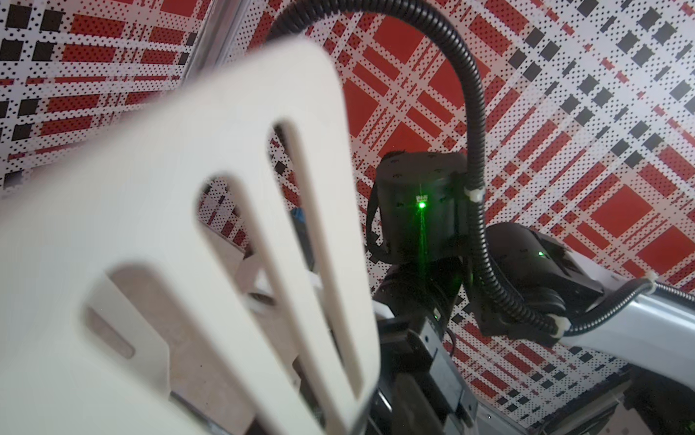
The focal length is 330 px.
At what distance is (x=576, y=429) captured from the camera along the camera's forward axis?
2.445 ft

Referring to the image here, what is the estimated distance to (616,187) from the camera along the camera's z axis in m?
0.570

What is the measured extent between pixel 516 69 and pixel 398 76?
0.185 metres

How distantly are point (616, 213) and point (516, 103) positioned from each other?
0.263 meters

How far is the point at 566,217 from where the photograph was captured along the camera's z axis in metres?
0.603

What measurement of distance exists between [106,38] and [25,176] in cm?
19.9

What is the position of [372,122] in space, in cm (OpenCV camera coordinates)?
(4.6, -15.9, 58.5)

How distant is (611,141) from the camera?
0.544 metres

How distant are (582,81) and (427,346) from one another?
0.543m

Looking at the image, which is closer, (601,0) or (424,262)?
(424,262)

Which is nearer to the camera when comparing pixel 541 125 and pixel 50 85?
pixel 50 85

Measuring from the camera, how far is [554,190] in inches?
23.13

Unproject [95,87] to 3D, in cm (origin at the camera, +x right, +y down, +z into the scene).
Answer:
(-33.0, -16.0, 42.4)

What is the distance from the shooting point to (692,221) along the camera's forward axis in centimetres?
57.4

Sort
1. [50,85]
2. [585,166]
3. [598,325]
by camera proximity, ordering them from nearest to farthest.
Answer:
[598,325] → [50,85] → [585,166]

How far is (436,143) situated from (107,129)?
0.528 metres

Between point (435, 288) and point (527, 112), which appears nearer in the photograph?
point (435, 288)

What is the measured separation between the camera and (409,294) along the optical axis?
0.232 meters

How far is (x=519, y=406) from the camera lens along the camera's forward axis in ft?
2.584

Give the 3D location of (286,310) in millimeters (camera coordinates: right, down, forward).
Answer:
(-11, 15, 58)

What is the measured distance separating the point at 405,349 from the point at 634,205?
2.052 feet

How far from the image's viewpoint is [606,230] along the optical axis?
0.602 meters

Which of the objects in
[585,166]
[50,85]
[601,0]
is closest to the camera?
[50,85]
